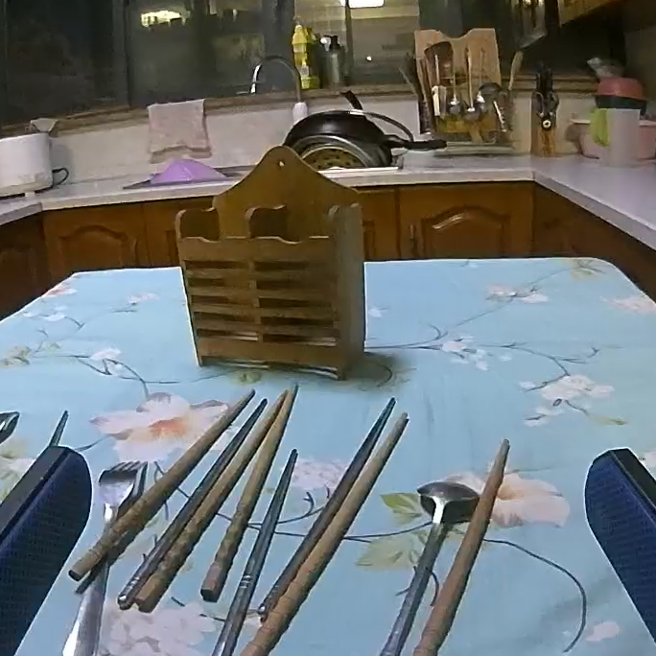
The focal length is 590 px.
Set the gripper width for the slatted wooden utensil holder at column 273, row 259: how wide is it?
A: 31.6 centimeters B: 15.6 centimeters
B
How much is the distance from the rice cooker at column 17, row 164 to the slatted wooden utensil holder at column 273, row 259?
A: 103.9 centimeters B: 62.5 centimeters C: 172.7 centimeters
C
what depth is the rice cooker at column 17, row 164 at
A: 56.5 centimeters B: 179.0 centimeters C: 100.6 centimeters D: 31.7 centimeters
B
